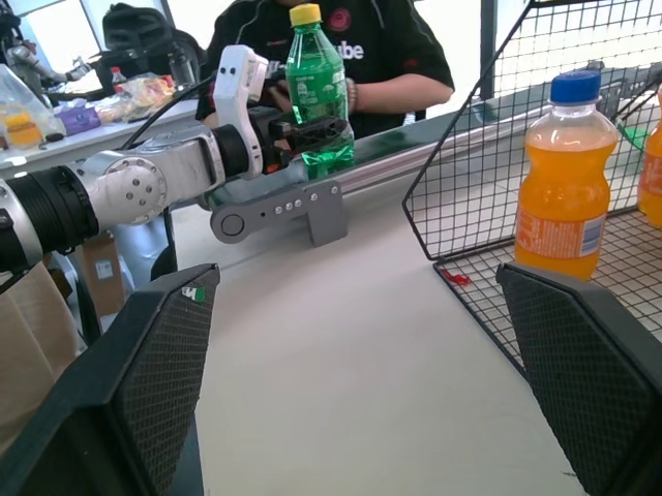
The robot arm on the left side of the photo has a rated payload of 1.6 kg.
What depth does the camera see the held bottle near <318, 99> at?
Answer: 438 millimetres
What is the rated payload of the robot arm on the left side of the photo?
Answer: The rated payload of the robot arm is 1.6 kg.
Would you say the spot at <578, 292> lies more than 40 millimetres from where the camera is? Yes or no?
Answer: Yes
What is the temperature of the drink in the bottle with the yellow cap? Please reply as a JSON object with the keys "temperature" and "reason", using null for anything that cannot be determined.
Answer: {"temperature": null, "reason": "The temperature of the drink cannot be determined from a photo."}
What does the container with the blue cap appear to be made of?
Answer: It appears to be made of clear plastic.
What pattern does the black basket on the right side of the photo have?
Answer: The black basket has an open grid pattern of crossing lines.
